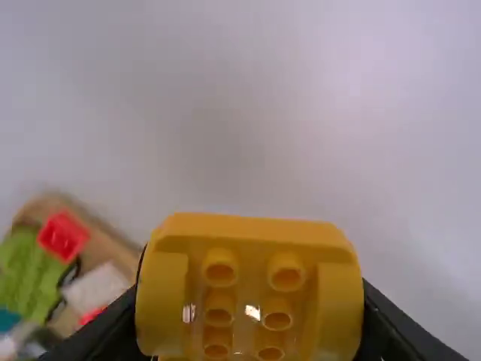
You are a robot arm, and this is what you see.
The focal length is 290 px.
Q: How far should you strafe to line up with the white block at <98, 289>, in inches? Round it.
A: left: 5
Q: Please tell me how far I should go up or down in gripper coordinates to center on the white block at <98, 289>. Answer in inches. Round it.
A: down: 5
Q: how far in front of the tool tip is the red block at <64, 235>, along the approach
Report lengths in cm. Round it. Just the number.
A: 13
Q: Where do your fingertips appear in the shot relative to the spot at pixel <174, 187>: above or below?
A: below
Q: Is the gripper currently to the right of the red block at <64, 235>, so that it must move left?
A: yes
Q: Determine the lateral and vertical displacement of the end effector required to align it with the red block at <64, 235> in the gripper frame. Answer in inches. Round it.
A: left: 6 and down: 3
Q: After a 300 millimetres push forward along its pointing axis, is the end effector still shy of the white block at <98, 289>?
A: no
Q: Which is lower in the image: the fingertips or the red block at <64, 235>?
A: the fingertips
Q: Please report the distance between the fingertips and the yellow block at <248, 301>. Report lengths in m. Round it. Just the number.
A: 0.02
